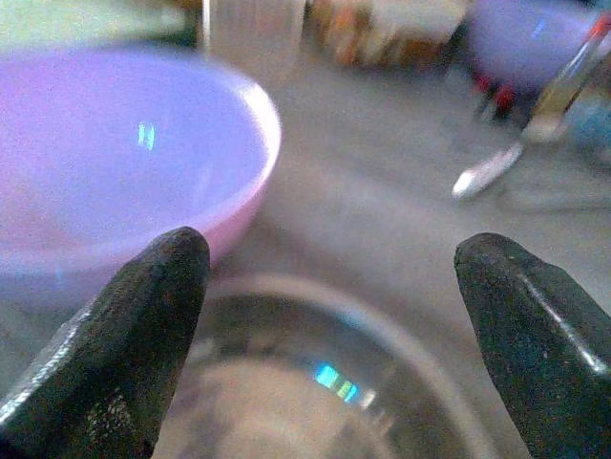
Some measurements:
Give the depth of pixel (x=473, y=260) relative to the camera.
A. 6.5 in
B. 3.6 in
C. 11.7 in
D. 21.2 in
B.
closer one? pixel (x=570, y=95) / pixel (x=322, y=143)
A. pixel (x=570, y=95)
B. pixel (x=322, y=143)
B.
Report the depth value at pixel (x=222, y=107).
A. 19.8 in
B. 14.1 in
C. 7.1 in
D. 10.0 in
C.
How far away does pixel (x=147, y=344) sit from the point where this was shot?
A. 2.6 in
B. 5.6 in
A.
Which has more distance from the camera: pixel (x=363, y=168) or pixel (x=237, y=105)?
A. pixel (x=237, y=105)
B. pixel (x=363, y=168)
B.
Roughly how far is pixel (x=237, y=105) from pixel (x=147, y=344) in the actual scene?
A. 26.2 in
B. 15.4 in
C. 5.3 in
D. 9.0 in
C.
